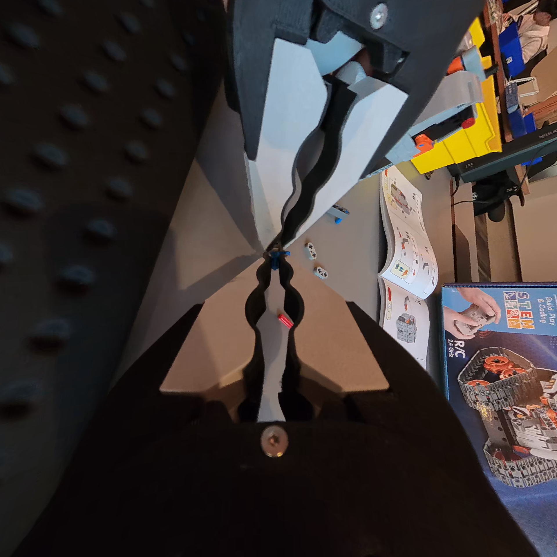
Question: what depth is the point at (389, 146) at
Answer: 11.9 cm

Question: What distance is the point at (537, 363) from the camera at?
Answer: 27.4 cm

Question: What is the Euclidean distance between the point at (552, 248) and the point at (537, 363)?
Answer: 729.1 cm

